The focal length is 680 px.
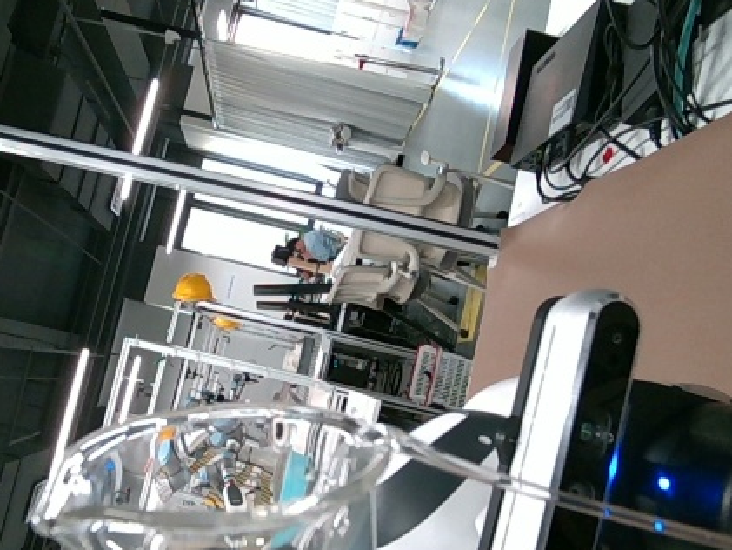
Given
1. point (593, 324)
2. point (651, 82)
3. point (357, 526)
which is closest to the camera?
point (357, 526)

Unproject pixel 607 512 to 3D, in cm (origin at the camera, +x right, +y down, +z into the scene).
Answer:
(6.5, 6.5, 18.6)

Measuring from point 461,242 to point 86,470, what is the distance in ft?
3.866

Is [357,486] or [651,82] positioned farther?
[651,82]

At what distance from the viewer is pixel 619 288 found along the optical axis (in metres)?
0.804

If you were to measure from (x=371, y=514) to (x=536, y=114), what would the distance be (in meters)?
1.098

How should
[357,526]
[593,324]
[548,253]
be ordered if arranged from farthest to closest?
[548,253], [593,324], [357,526]

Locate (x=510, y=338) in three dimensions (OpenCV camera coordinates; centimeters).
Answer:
(23.0, 10.3, 110.8)

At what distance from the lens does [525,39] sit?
124.1cm

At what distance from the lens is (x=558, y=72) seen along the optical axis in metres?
1.059

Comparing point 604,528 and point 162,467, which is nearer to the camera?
point 162,467

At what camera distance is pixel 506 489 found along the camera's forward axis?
202 mm

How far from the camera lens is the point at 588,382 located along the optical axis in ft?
0.640

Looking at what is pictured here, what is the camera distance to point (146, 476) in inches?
4.78

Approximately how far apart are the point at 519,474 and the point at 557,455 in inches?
0.70

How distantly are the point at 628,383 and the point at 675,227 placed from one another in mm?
583

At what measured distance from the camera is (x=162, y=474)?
12.4 cm

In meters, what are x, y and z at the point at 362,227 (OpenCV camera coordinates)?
(-0.009, -0.087, 1.248)

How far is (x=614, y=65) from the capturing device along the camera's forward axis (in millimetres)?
909

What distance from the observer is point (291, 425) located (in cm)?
13.1

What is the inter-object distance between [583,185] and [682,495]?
0.829 metres

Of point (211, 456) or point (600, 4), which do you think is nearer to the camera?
point (211, 456)

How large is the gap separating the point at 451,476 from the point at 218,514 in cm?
17.5
